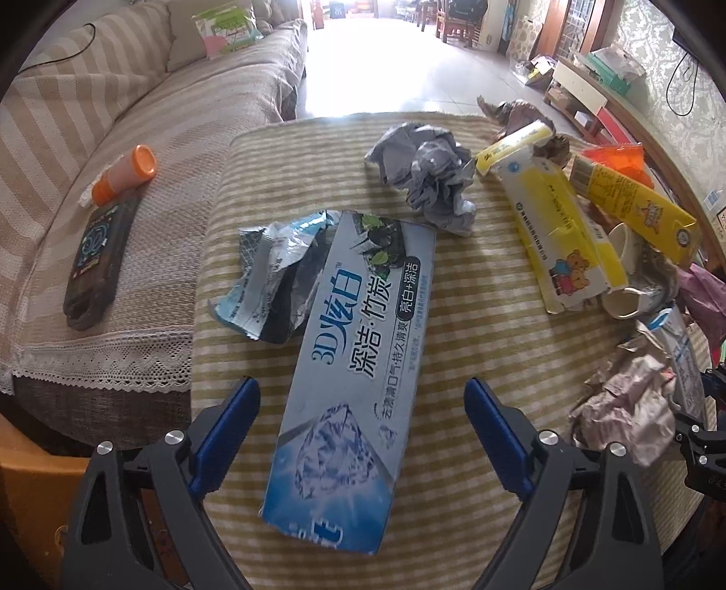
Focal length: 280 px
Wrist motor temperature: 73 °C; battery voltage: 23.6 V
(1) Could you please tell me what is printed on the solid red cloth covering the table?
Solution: The cloth on the table is actually striped in beige and cream tones, not solid red.
(2) What's the depth of the surface at x=252, y=152 in this frame?
Solution: about 20.6 centimetres
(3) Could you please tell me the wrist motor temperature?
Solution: 73 °C
(4) Which one is less deep in the scene, the long blue toothpaste box at x=358, y=363 or the point at x=453, y=317?
Solution: the long blue toothpaste box
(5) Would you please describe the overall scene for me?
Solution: A cloth-covered surface in a home holds a blue and silver box, crumpled paper and wrappers, and some yellow packages. A sofa with a woven cover stands on the left, and a bright tiled floor stretches into the background. Two dark gripper jaws with blue pads reach in from the bottom.
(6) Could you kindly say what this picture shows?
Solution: It shows a gripper over a striped cloth scattered with boxes and crumpled wrappers, next to a sofa in a living space.
(7) Quick sanity check: the surface at x=264, y=331 more than 20 centimetres out from the camera? Yes or no?
Solution: no
